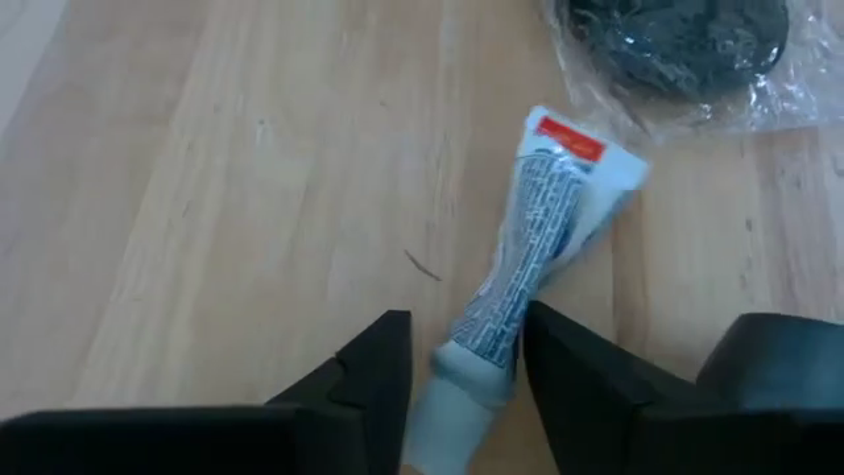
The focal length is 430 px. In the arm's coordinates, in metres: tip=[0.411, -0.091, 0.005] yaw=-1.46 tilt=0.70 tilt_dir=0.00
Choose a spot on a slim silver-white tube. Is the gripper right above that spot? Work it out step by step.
Slim silver-white tube: pixel (536, 264)
Where the gripper would land: (465, 317)
Error right in the image ≈ 0.015 m
Error up in the image ≈ 0.011 m
Image right, in the arm's axes = (cos(yaw), sin(yaw)) = (cos(-1.46), sin(-1.46)) = (0.111, -0.994)
Image up, in the arm's axes = (-sin(yaw), cos(yaw)) = (0.994, 0.111)
Move = error right * image right + error up * image up = 0.015 * (0.111, -0.994) + 0.011 * (0.994, 0.111) = (0.013, -0.014) m
Goal = tip + move = (0.411, -0.091) + (0.013, -0.014) = (0.424, -0.105) m
Length of the move = sqrt(0.013^2 + (-0.014)^2) = 0.019 m
Lined up (within 0.02 m)? 0.019 < 0.02, so yes
